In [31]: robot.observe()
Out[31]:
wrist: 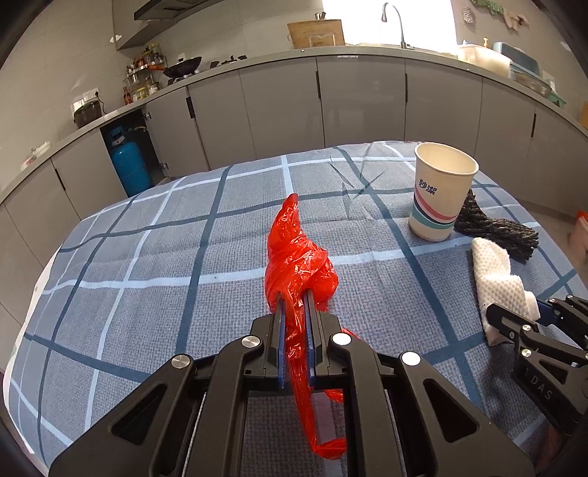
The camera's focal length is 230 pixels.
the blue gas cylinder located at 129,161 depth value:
129.4 cm.
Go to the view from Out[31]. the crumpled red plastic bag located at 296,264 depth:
11.6 cm.
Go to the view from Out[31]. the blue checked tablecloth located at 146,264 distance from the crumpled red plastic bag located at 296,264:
20.9 cm.
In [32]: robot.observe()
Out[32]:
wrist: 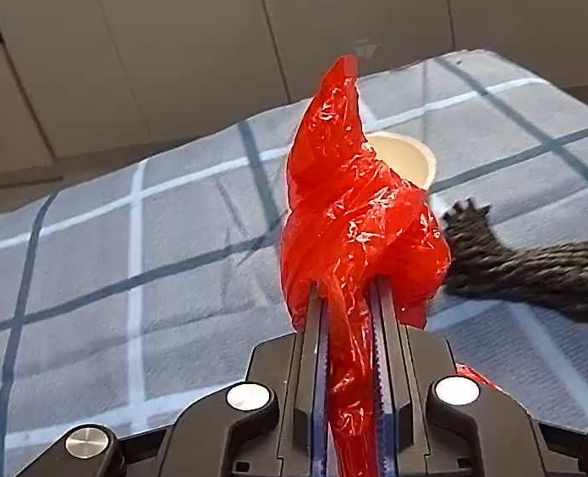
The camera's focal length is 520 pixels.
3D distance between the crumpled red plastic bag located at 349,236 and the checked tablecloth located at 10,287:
36.6 cm.
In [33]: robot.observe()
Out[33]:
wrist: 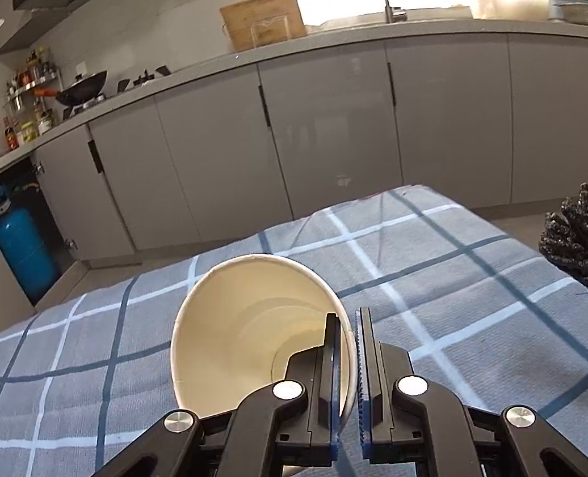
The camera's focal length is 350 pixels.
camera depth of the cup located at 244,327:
13.2 cm.
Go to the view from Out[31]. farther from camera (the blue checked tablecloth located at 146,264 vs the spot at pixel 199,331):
The blue checked tablecloth located at 146,264.
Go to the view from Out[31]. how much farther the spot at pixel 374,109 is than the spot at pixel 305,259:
80.6 cm.
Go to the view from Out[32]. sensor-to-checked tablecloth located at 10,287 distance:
38.2 cm.
